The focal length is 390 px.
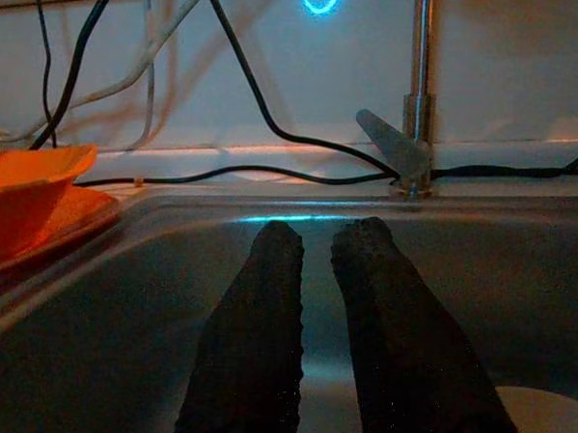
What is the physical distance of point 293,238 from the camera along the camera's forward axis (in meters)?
0.099

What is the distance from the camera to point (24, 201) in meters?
0.237

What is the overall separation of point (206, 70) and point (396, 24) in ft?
0.629

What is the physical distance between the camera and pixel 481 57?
1.137 ft

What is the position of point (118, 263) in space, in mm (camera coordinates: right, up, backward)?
(-126, -35, -290)

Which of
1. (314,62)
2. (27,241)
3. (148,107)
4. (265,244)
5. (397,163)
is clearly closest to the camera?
(265,244)

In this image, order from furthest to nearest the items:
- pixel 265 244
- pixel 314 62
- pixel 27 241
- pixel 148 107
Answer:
pixel 148 107, pixel 314 62, pixel 27 241, pixel 265 244

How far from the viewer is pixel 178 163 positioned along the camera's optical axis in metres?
0.440

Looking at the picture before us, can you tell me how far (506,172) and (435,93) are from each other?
101 millimetres

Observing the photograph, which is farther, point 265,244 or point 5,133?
point 5,133

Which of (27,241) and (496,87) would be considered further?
(496,87)

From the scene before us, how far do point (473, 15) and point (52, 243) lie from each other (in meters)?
0.385

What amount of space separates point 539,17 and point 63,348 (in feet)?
1.444

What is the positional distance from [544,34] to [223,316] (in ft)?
1.282

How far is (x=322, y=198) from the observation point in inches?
13.96

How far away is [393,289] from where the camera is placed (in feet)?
0.231

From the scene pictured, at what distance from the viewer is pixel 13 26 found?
16.29 inches

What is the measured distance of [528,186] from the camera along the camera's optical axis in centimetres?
34.7

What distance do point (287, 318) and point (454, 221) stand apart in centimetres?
27.9

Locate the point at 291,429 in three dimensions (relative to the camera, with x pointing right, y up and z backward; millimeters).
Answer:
(0, -34, -62)

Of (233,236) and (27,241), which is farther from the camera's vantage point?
(233,236)

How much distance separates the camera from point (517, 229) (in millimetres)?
300

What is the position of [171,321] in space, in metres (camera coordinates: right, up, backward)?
(-0.099, -0.088, -0.328)
